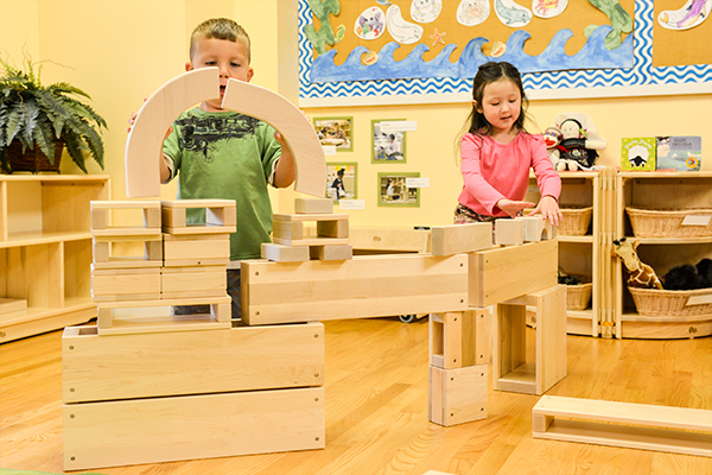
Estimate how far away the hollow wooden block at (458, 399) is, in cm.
231.6
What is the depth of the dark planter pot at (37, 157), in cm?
394.5
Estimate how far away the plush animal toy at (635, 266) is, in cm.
373.6
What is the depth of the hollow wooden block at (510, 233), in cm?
250.0
